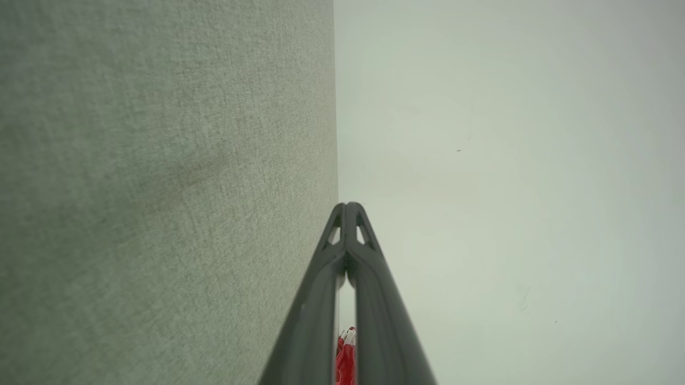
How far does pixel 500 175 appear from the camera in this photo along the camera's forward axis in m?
0.464

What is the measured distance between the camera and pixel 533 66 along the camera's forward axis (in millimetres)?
414
